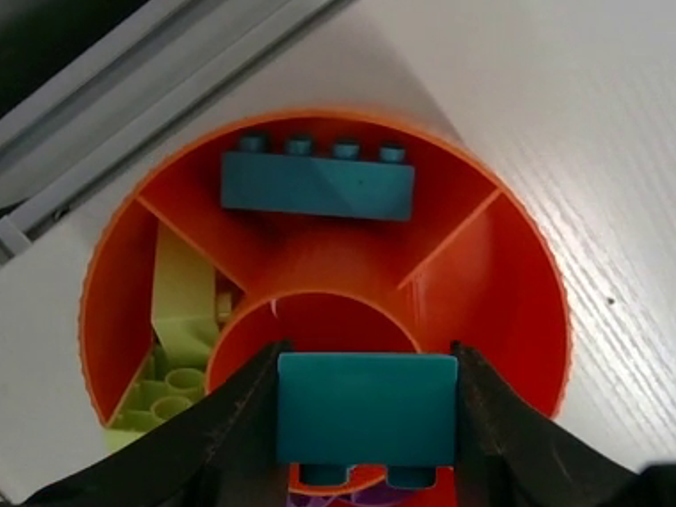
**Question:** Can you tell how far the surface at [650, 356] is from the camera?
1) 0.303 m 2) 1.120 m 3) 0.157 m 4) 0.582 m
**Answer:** 1

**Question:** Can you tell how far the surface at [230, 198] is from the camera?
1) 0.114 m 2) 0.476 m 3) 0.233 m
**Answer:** 3

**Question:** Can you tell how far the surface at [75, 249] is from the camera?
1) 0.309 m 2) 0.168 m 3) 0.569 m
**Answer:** 1

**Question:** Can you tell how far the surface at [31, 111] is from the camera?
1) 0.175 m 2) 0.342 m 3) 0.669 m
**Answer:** 2

